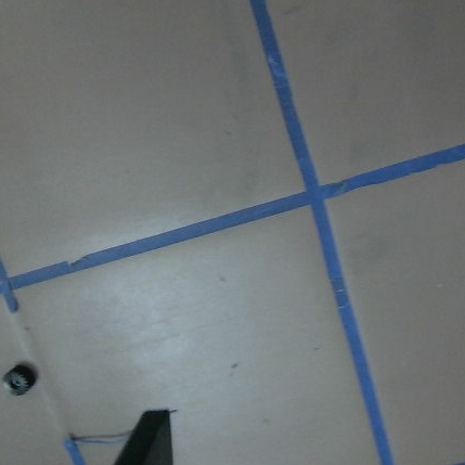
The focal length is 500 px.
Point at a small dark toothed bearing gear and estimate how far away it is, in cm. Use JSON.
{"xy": [20, 377], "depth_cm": 39.9}
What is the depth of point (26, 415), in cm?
41.3
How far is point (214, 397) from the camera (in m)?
0.396
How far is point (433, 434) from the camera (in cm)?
39.1
